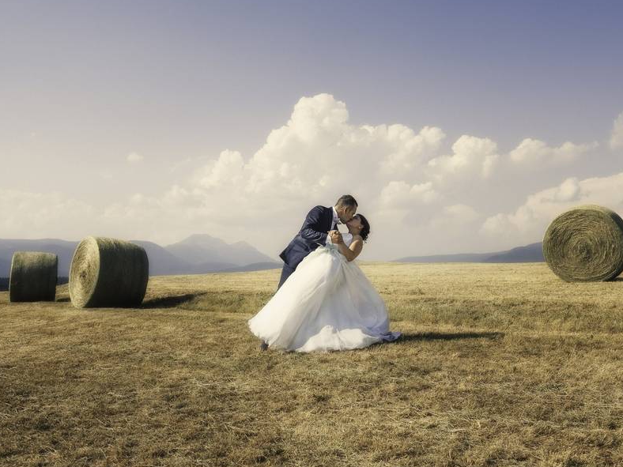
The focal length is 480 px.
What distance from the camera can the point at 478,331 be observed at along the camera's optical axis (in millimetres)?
9259

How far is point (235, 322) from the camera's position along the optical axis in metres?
11.0

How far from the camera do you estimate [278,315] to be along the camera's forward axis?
299 inches

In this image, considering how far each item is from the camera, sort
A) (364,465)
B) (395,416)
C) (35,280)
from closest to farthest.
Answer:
1. (364,465)
2. (395,416)
3. (35,280)

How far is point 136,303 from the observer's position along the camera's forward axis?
16623 millimetres

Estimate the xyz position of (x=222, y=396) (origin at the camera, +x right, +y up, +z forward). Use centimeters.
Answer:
(-97, -178, 525)

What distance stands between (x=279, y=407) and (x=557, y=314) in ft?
25.1

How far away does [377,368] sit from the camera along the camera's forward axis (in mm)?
6185

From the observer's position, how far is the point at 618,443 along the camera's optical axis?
3.69 m

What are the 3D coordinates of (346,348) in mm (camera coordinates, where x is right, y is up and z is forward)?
(547, -1774, 7398)

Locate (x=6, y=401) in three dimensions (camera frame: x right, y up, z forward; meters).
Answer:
(-3.30, -1.82, 5.27)

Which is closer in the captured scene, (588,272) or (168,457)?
(168,457)

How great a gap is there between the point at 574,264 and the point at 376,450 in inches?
585

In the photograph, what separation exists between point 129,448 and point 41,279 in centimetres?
1843

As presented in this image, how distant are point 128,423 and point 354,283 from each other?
4.55 metres

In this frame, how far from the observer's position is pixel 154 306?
15863 millimetres

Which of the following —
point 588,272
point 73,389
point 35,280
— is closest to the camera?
point 73,389

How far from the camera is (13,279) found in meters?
19.3

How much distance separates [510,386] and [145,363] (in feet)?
16.2

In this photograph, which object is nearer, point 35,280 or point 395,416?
point 395,416

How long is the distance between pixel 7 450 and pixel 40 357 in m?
4.22

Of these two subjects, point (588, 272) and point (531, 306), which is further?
point (588, 272)

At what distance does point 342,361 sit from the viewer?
21.9ft
